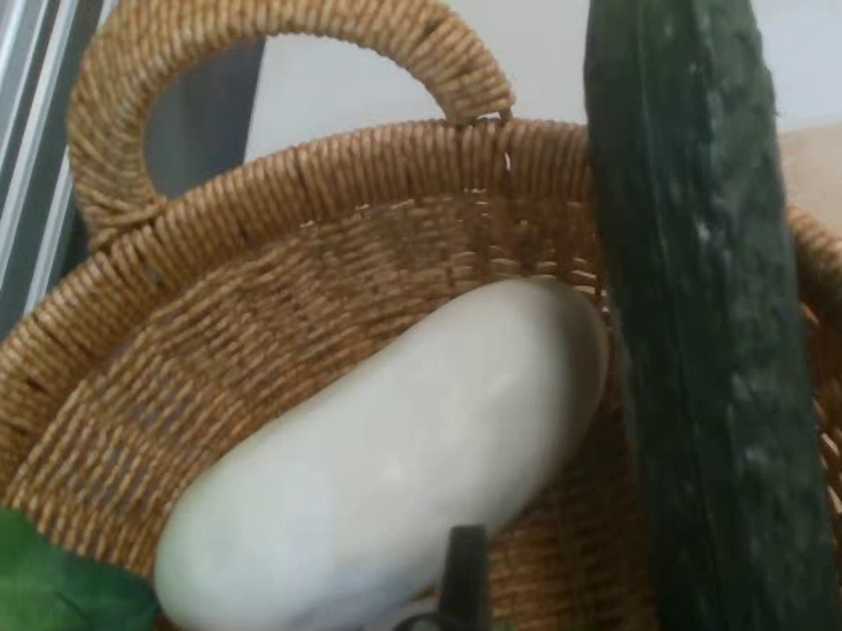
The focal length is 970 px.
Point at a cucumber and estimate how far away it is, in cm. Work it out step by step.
Location: (680, 97)
Endpoints: (621, 358), (802, 334)
Size in pixels = sqrt((802 - 621)**2 + (358 - 334)**2) = 183 px
Physical size ~ 3.6 cm
Distance = focal length * physical size / size in pixels = 970 * 3.6 / 183 = 19.1 cm
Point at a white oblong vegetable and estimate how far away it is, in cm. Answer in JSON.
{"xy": [318, 525], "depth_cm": 22.4}
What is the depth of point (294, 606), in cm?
22.4
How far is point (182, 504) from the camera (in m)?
0.238
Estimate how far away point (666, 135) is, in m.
0.188
